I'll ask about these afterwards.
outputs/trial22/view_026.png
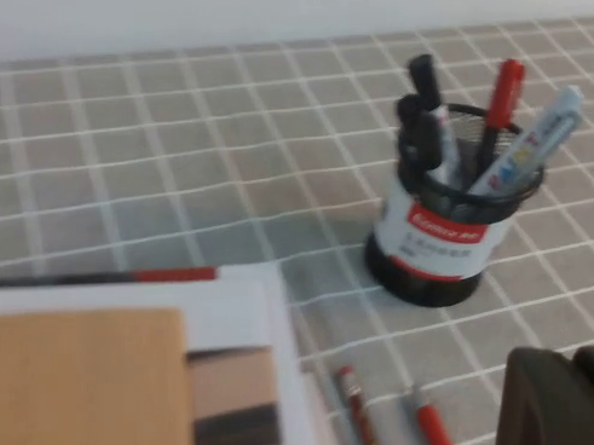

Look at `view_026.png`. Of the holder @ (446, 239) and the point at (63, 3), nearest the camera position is the holder @ (446, 239).
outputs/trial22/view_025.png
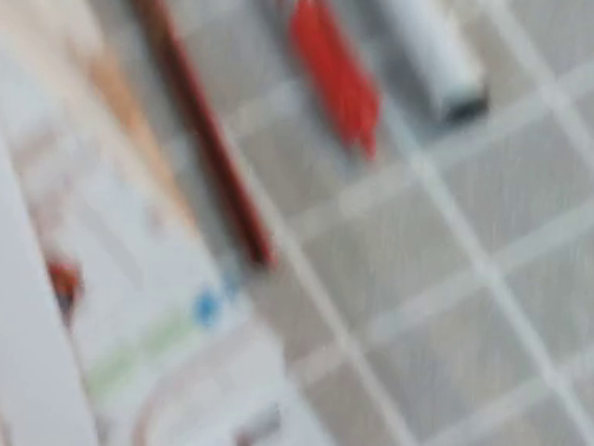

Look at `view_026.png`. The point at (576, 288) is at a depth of fifty-one centimetres.
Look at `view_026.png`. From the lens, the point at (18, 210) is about forty-nine centimetres away.
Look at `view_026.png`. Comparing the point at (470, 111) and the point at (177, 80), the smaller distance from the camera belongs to the point at (470, 111).
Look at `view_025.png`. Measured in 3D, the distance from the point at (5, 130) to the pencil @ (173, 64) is six centimetres.
